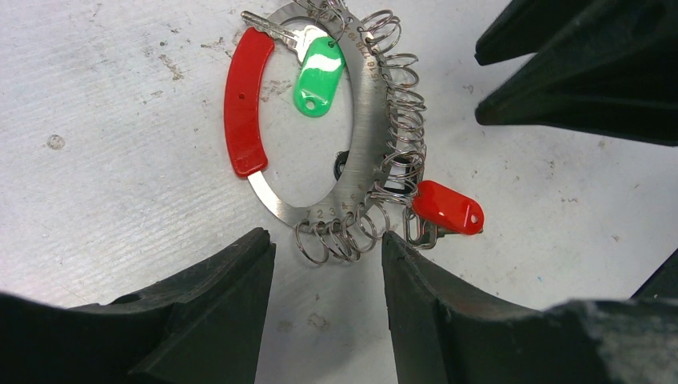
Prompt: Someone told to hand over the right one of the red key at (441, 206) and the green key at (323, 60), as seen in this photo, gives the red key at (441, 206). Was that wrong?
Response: no

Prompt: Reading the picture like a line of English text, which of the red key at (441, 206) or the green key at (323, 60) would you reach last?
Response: the red key

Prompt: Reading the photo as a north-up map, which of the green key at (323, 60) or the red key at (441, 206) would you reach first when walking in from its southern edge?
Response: the red key

